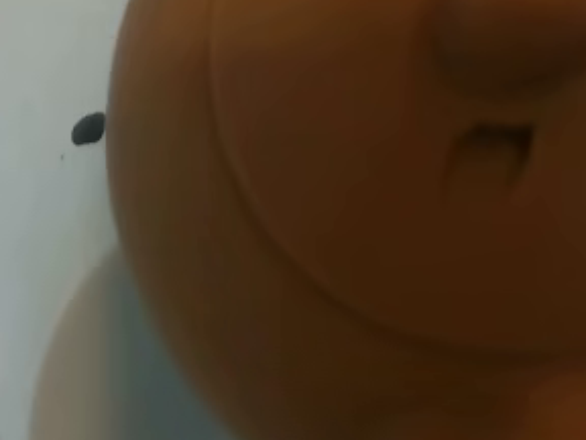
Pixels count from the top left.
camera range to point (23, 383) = 25.6 centimetres.
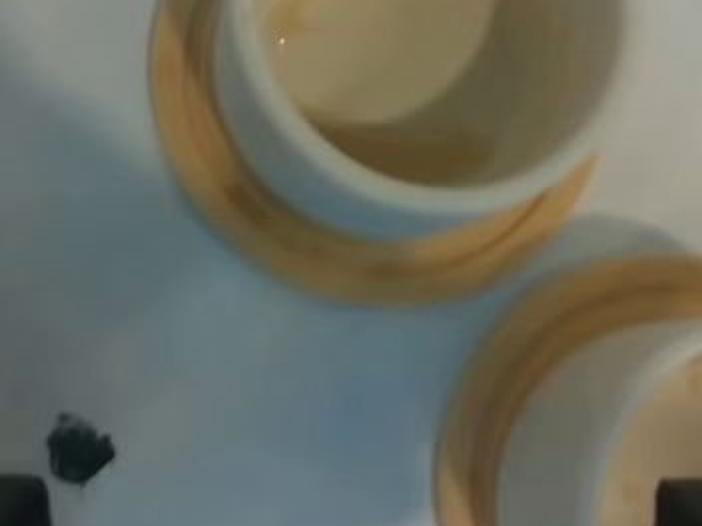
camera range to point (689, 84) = 20.2 centimetres.
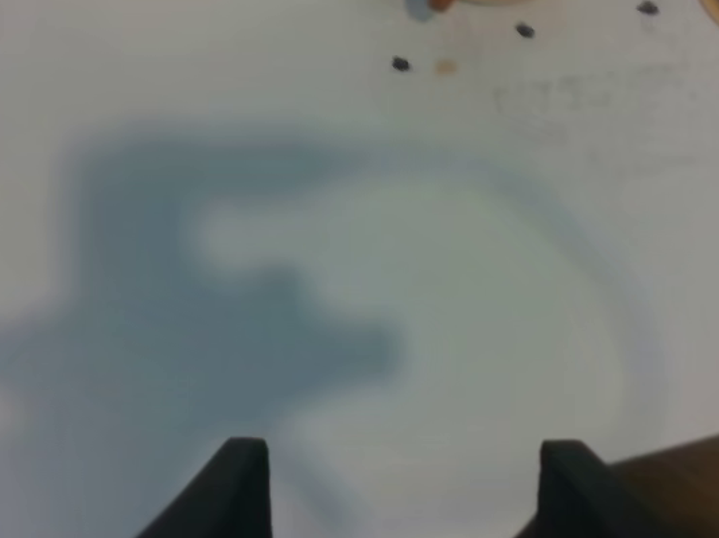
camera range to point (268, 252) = 39.1 centimetres.
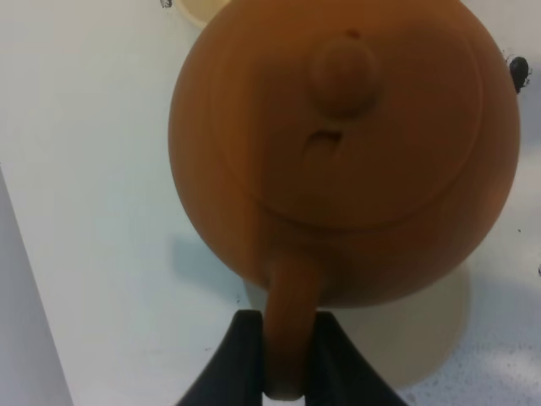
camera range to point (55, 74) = 31.9 centimetres.
